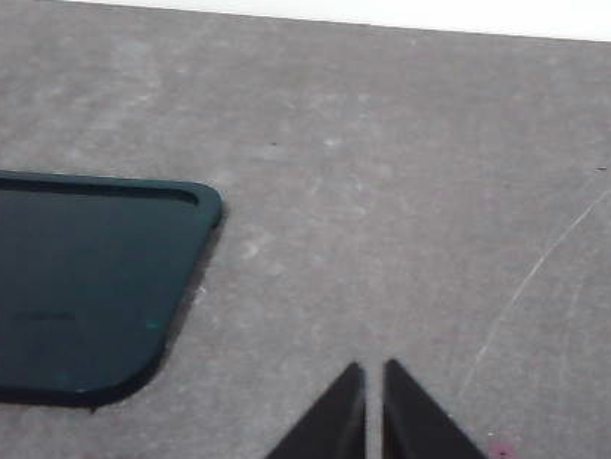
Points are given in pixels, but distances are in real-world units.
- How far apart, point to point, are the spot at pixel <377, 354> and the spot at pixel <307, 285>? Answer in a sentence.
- It comes to 5.8 cm.
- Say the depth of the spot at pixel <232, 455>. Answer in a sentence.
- The camera is 25.0 cm from the spot at pixel <232, 455>.
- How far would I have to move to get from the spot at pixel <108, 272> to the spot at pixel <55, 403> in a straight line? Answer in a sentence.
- It's about 8.0 cm.
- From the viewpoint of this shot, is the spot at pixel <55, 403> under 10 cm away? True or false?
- false
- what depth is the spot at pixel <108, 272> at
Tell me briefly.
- 33.6 cm from the camera.
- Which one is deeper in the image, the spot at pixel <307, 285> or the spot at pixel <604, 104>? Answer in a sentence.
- That would be the spot at pixel <604, 104>.
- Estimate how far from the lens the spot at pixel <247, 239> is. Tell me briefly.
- 36.5 cm.
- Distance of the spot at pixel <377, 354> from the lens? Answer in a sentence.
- The depth is 29.2 cm.
